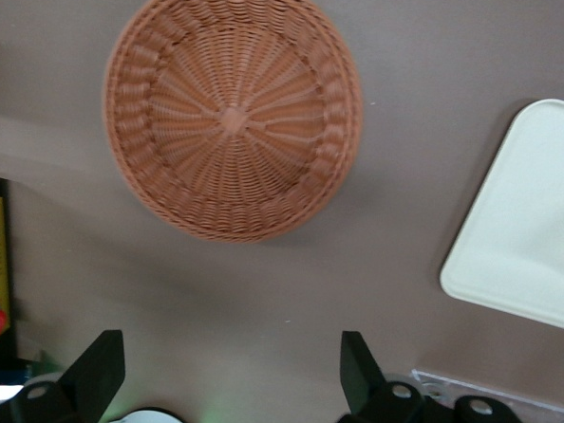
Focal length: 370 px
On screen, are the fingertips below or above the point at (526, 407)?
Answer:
Above.
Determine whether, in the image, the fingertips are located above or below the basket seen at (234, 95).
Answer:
Below.
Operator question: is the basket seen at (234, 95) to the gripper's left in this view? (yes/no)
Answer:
Yes.
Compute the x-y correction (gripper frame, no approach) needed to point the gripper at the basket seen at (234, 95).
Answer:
Left by 21 mm, then up by 152 mm.
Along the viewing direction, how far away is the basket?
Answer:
Around 446 mm.
